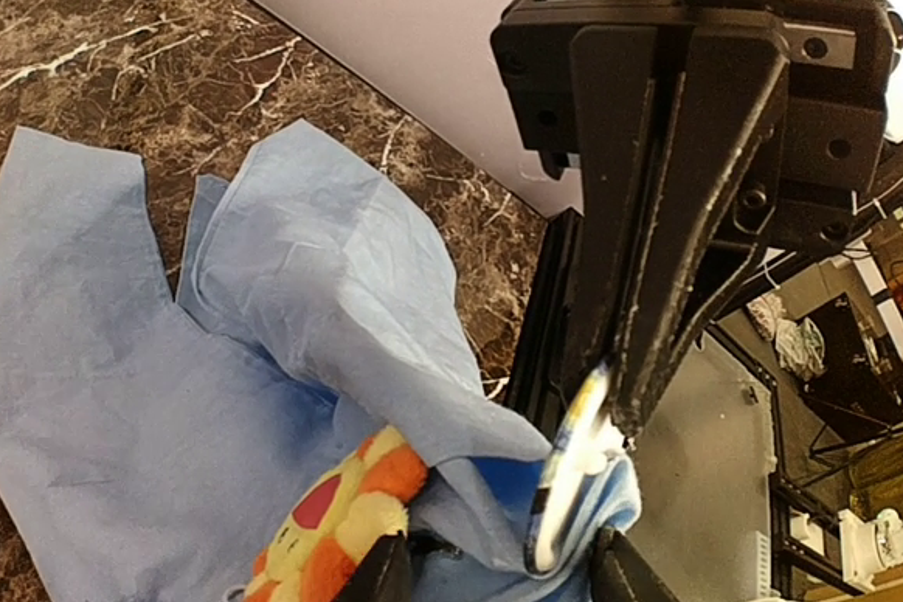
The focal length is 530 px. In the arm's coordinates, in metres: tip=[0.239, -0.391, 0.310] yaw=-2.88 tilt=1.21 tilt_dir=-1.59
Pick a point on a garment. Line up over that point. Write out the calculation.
Garment: at (155, 438)
Where the gripper would land: (490, 562)
Gap right in the picture ~ -0.071 m
Gap up in the picture ~ 0.096 m
Picture right, in the arm's axes = (cos(yaw), sin(yaw)) = (cos(-2.88), sin(-2.88)) = (-0.966, -0.259)
Picture up, in the arm's axes = (-sin(yaw), cos(yaw)) = (0.259, -0.966)
Move = gap right * picture right + gap up * picture up = -0.071 * (-0.966, -0.259) + 0.096 * (0.259, -0.966) = (0.093, -0.074) m
Target = tip + move = (0.239, -0.391) + (0.093, -0.074) = (0.332, -0.465) m
Length of the move = sqrt(0.093**2 + (-0.074)**2) = 0.119 m
Lined up before moving (within 0.02 m)? 0.119 >= 0.02, so no
